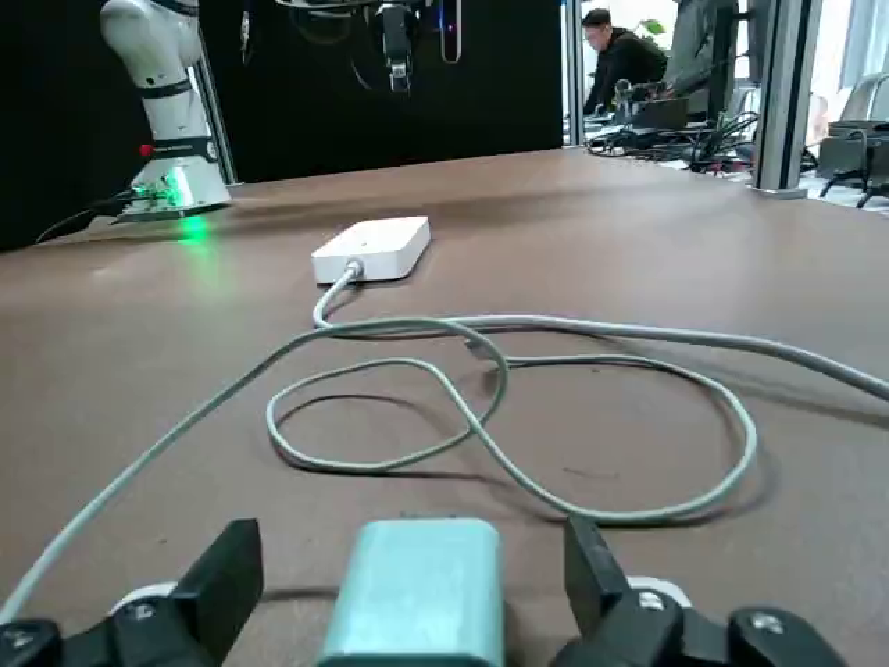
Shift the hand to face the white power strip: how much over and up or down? Left by 4.6 centimetres, up by 9.6 centimetres
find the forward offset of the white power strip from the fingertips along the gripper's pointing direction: 34.1 centimetres
